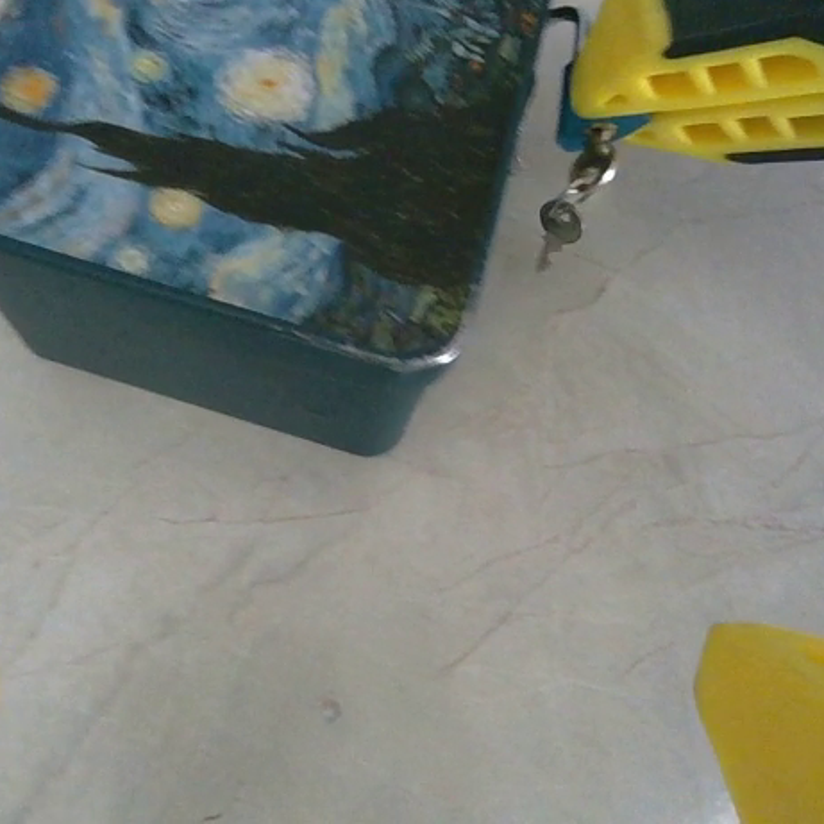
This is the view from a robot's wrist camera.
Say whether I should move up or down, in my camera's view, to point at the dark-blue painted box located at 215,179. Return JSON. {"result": "up"}
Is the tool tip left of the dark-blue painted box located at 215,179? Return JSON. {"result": false}
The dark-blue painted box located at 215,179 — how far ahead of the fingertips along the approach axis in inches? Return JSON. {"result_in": 3.7}
